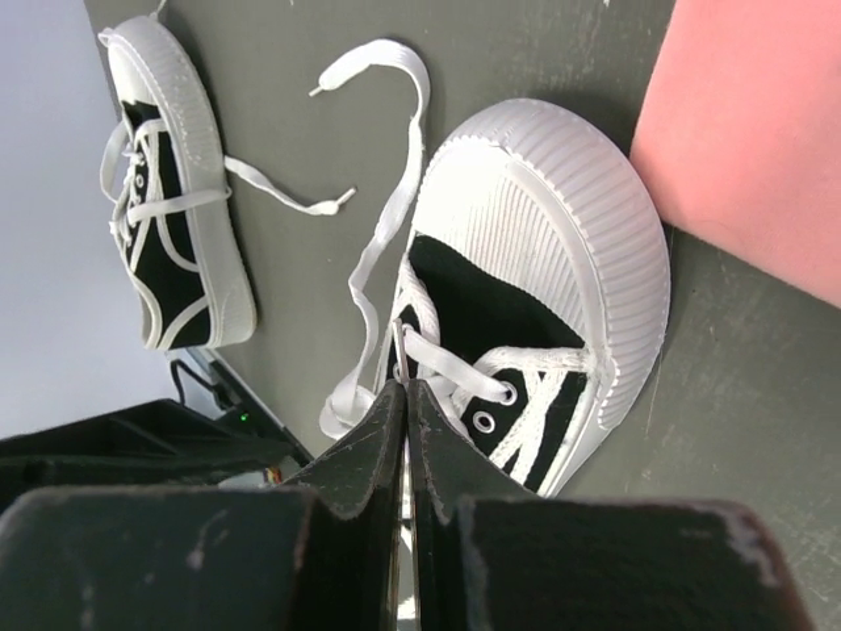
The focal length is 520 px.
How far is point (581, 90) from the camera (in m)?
0.162
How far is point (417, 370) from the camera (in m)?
0.194
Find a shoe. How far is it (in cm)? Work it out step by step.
Pixel: (530, 308)
Edge pixels: (422, 185), (642, 384)
Apparent span = √((642 - 422)² + (384 - 185)²) = 297 px
Physical span ≈ 10.1 cm
Distance = focal length × physical span / apparent span = 520 × 10.1 / 297 = 17.7 cm
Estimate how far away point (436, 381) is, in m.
0.187
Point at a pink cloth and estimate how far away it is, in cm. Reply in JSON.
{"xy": [737, 150], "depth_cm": 12.6}
